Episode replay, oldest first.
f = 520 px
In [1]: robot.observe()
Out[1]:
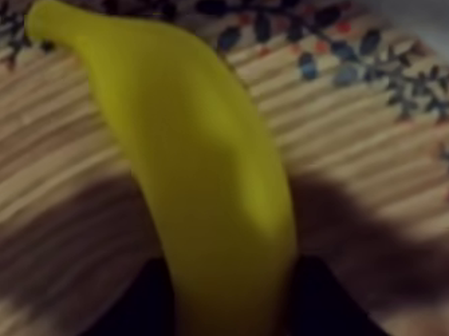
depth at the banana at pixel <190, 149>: 0.12 meters
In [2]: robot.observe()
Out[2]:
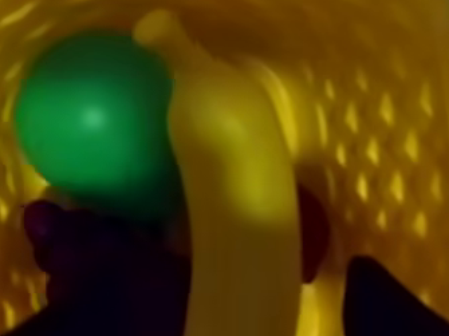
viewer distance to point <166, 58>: 0.17 meters
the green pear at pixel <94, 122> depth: 0.17 meters
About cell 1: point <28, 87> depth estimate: 0.14 meters
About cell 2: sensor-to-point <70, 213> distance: 0.18 meters
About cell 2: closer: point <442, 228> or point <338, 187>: point <442, 228>
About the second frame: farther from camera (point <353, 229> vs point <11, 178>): point <353, 229>
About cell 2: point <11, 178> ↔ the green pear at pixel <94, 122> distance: 0.04 meters
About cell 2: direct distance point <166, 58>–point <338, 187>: 0.09 meters
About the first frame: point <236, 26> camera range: 0.14 meters
